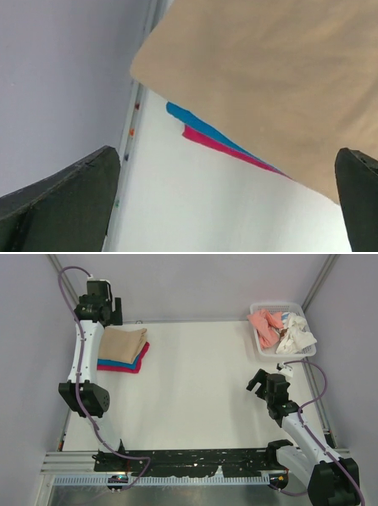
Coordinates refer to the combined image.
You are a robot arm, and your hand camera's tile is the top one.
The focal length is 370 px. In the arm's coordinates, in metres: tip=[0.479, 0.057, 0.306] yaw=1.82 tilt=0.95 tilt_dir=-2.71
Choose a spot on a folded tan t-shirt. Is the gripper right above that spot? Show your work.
Folded tan t-shirt: pixel (296, 67)
Going straight down, the gripper lands at: (290, 140)
Gap right in the picture ≈ 0.005 m
Gap up in the picture ≈ 0.074 m
Picture right, in the arm's axes = (cos(yaw), sin(yaw)) = (cos(1.82), sin(1.82)) = (-0.247, 0.969)
Picture up, in the arm's axes = (-sin(yaw), cos(yaw)) = (-0.969, -0.247)
Move = gap right · picture right + gap up · picture up = 0.005 · (-0.247, 0.969) + 0.074 · (-0.969, -0.247) = (-0.073, -0.013) m
Goal = tip + move = (0.479, 0.057) + (-0.073, -0.013) = (0.406, 0.044) m
Distance to move = √((-0.073)² + (-0.013)²) = 0.074 m
Lined up (within 0.02 m)? 0.074 ≥ 0.02, so no
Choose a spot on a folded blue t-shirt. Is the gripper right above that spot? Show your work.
Folded blue t-shirt: pixel (207, 128)
Going straight down, the gripper lands at: (290, 140)
Gap right in the picture ≈ -0.094 m
Gap up in the picture ≈ 0.012 m
Picture right, in the arm's axes = (cos(yaw), sin(yaw)) = (cos(1.82), sin(1.82)) = (-0.247, 0.969)
Picture up, in the arm's axes = (-sin(yaw), cos(yaw)) = (-0.969, -0.247)
Move = gap right · picture right + gap up · picture up = -0.094 · (-0.247, 0.969) + 0.012 · (-0.969, -0.247) = (0.012, -0.094) m
Goal = tip + move = (0.479, 0.057) + (0.012, -0.094) = (0.491, -0.037) m
Distance to move = √(0.012² + (-0.094)²) = 0.095 m
Lined up (within 0.02 m)? 0.095 ≥ 0.02, so no
